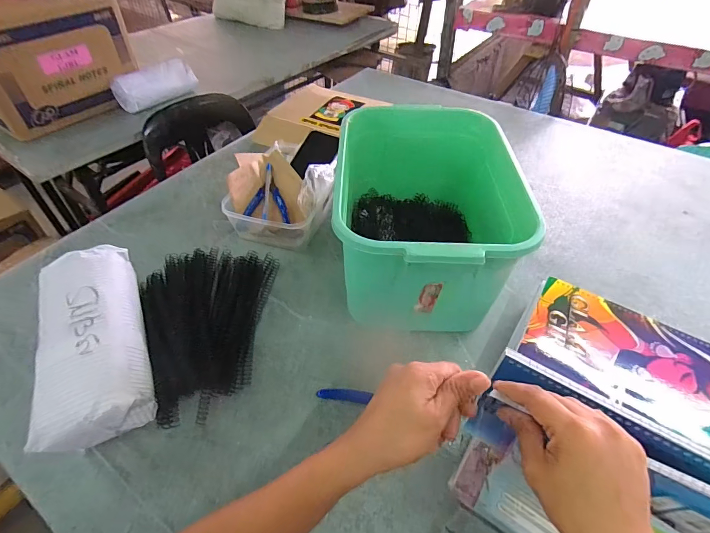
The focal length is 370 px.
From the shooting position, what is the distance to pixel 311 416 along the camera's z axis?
45.6 centimetres

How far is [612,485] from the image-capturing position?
217mm

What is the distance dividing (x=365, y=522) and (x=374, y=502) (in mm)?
20

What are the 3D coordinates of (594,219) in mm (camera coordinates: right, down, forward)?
(458, -89, 712)

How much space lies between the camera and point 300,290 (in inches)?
23.22

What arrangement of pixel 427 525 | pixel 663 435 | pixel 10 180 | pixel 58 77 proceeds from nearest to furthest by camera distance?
pixel 663 435, pixel 427 525, pixel 58 77, pixel 10 180

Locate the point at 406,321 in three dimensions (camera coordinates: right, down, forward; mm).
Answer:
(68, 73, 497)

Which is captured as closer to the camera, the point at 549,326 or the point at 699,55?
the point at 549,326

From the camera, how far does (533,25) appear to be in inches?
67.81

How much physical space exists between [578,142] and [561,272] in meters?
0.495

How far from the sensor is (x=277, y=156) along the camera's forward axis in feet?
2.390

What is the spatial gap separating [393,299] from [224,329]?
9.32 inches

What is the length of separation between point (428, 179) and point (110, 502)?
2.113ft

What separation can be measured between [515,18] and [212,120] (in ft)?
4.920

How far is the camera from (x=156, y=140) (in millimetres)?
1178

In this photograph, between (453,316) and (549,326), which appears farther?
(453,316)

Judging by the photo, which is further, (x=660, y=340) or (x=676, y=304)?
(x=676, y=304)

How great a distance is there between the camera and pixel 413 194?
0.716 metres

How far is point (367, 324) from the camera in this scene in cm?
51.9

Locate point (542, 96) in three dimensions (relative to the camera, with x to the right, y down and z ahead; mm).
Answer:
(598, -541, 1189)

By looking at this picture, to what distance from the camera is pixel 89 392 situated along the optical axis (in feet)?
1.290

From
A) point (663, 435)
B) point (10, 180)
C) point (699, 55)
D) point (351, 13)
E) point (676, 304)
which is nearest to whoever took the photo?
point (663, 435)

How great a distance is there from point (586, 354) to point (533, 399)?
22.4 cm
